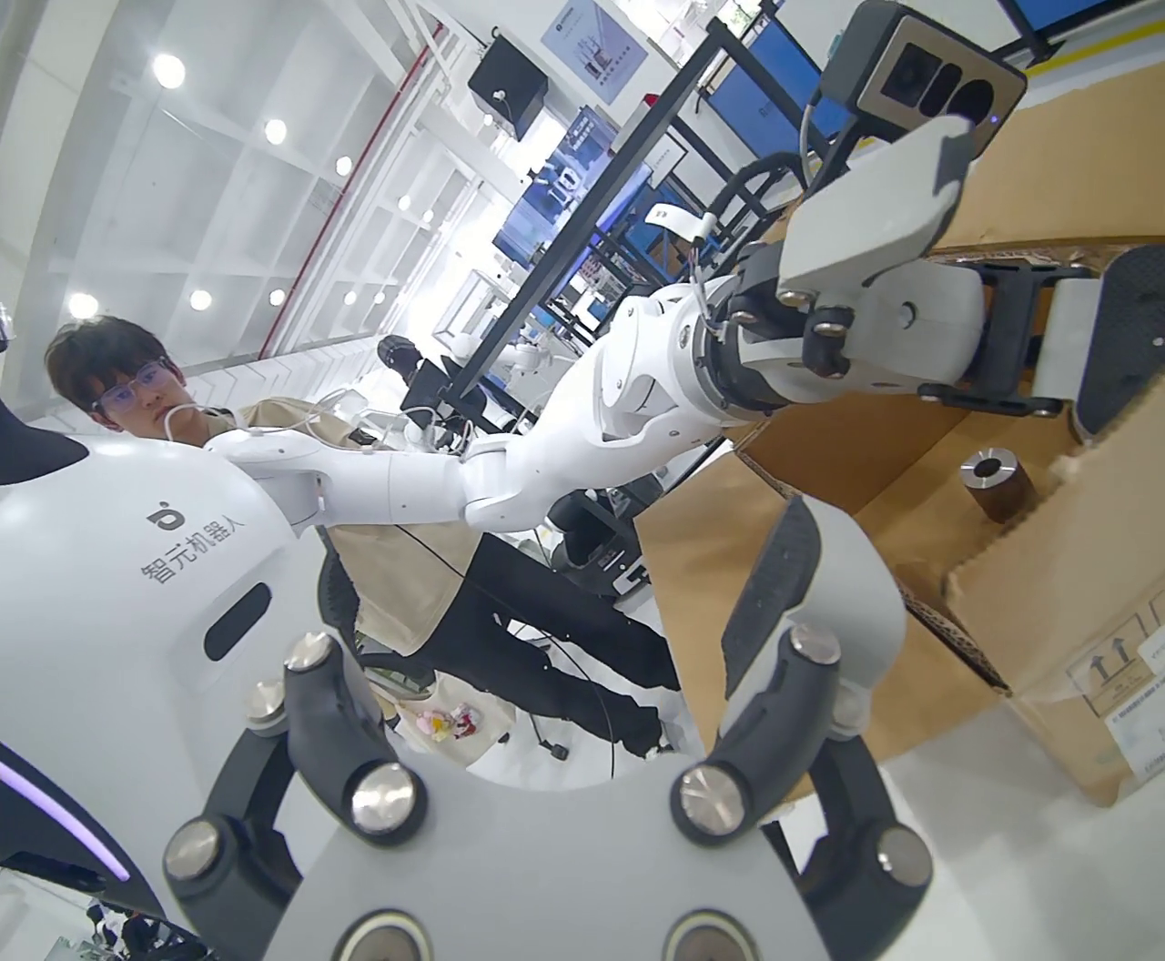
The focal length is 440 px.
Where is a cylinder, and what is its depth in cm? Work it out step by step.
Position in the image: (993, 475)
Opposite edges: (974, 498), (1022, 467)
Apparent span = √((1022 - 974)² + (498 - 467)²) = 57 px
Actual span ≈ 3.6 cm
Distance from the camera = focal length · actual span / apparent span = 440 · 3.6 / 57 = 27.8 cm
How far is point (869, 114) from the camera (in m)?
0.141
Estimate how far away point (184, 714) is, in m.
0.242
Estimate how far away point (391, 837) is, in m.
0.052
